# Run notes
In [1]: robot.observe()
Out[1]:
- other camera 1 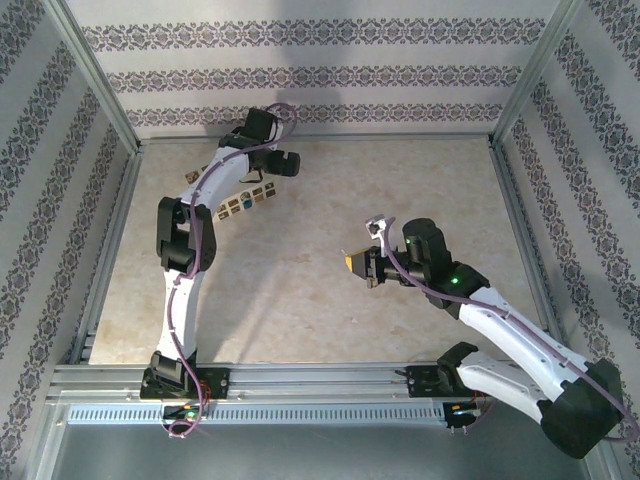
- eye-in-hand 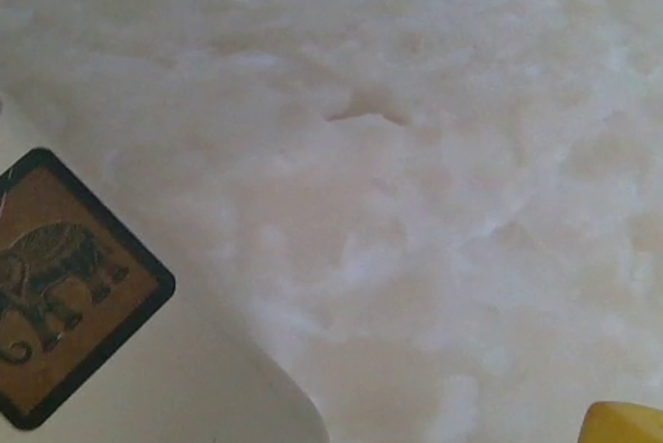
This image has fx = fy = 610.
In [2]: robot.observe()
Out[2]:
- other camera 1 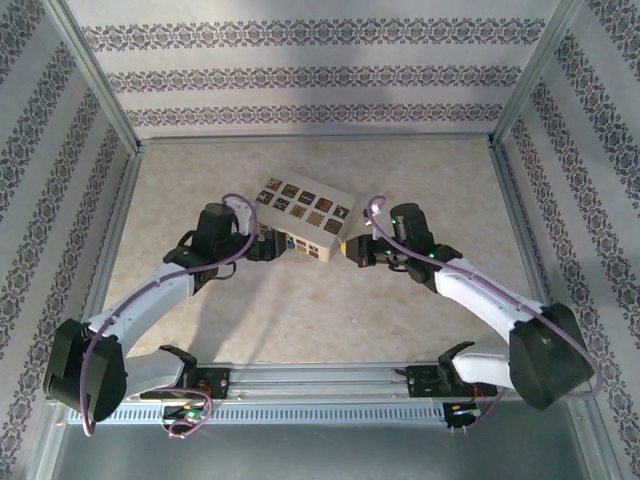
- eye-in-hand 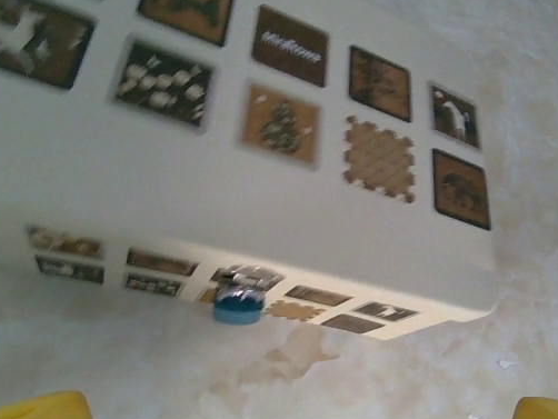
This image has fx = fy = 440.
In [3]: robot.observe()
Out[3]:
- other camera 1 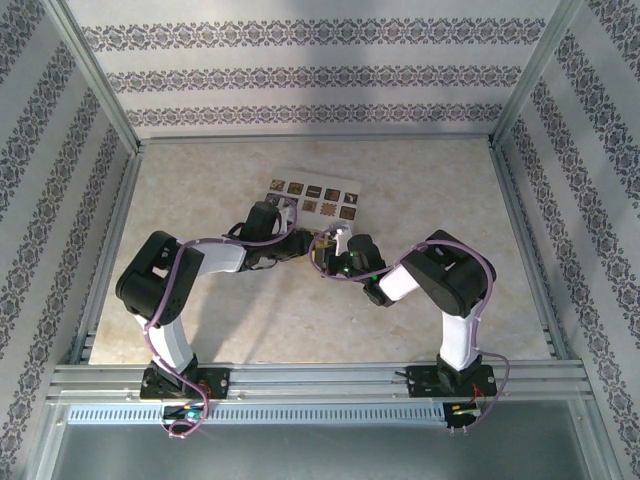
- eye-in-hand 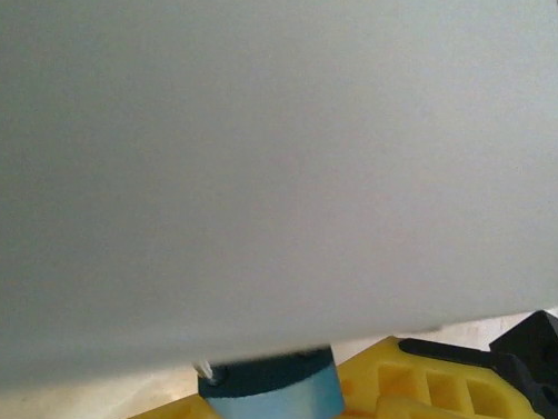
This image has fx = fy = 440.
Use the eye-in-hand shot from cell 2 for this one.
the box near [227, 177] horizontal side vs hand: Left
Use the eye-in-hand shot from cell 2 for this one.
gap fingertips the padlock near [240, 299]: 5 inches
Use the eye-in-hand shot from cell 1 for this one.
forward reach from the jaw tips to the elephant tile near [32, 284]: 1 inch
